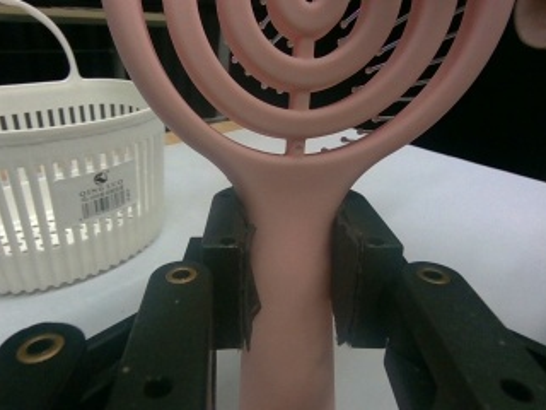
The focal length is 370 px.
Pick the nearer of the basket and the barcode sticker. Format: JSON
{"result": "basket"}

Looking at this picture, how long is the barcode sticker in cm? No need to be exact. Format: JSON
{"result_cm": 5}

